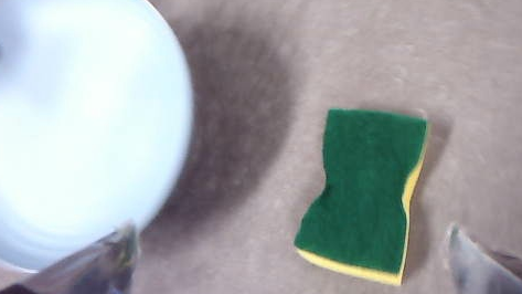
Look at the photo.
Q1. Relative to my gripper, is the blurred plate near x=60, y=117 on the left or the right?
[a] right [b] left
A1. b

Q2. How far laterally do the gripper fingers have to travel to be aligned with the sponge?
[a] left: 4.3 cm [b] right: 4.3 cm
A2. b

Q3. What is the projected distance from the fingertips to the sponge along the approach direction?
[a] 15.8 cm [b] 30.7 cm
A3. a

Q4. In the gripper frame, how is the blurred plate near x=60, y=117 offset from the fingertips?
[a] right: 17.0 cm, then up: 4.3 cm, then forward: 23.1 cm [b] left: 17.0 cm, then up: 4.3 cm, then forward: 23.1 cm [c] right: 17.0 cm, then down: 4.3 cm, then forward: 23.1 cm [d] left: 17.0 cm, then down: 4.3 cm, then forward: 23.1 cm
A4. d

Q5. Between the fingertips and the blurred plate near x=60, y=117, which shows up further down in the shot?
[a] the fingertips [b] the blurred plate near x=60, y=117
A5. a

